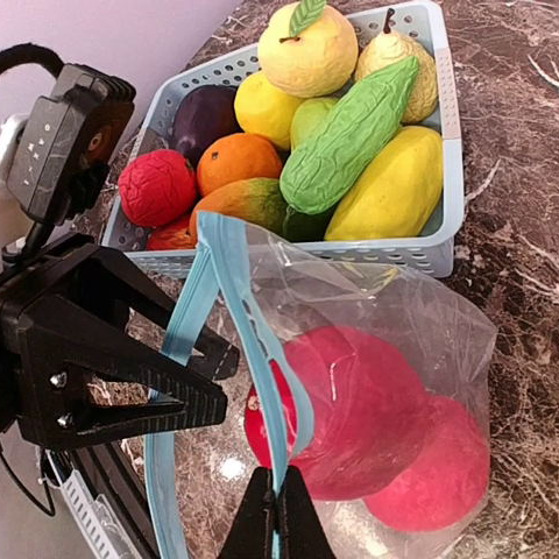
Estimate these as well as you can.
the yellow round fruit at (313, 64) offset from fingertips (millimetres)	right 25; up 115; forward 226
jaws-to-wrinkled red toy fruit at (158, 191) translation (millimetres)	left 95; up 20; forward 244
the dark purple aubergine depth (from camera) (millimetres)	349
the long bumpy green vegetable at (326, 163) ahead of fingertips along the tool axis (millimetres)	175
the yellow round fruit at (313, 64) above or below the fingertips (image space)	above
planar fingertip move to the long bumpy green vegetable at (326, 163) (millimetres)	right 29; up 51
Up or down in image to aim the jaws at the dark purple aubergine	up
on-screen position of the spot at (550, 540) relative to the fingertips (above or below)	below
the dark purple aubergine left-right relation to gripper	left
